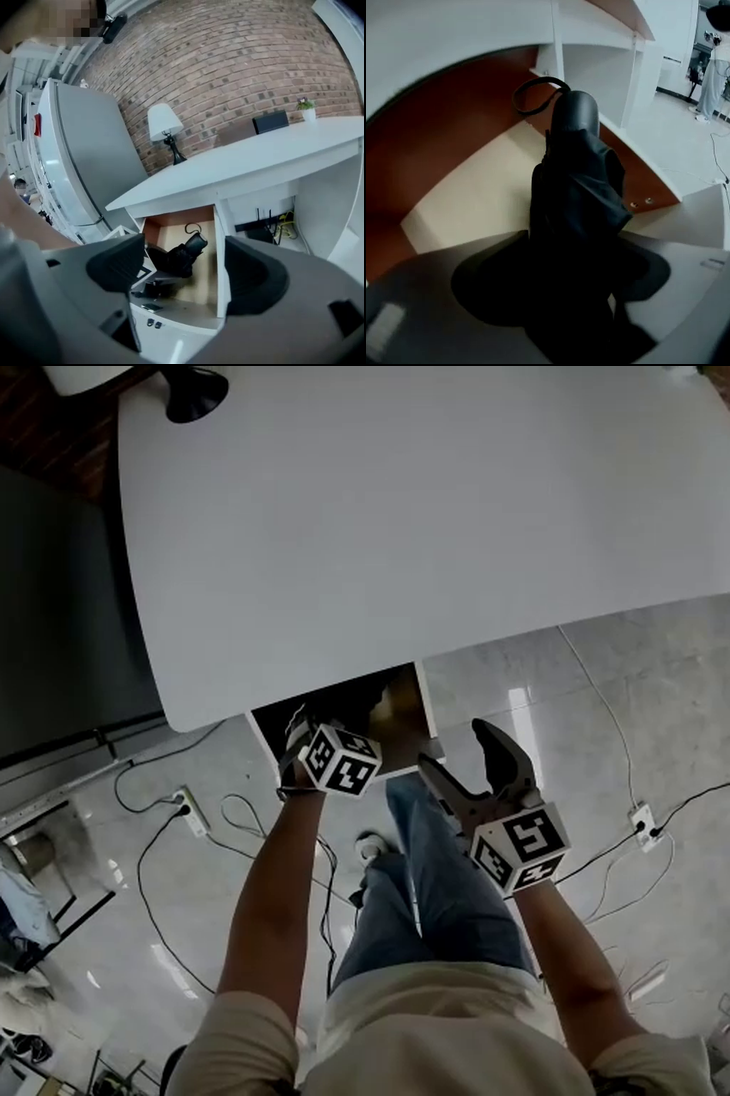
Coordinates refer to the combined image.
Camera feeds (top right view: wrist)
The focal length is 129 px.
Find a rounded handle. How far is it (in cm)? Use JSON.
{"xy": [574, 113], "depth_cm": 8.0}
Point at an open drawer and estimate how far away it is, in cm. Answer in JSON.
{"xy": [472, 190], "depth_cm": 15.7}
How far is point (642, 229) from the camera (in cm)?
16.5
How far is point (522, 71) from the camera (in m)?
0.141
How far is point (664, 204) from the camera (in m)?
0.155
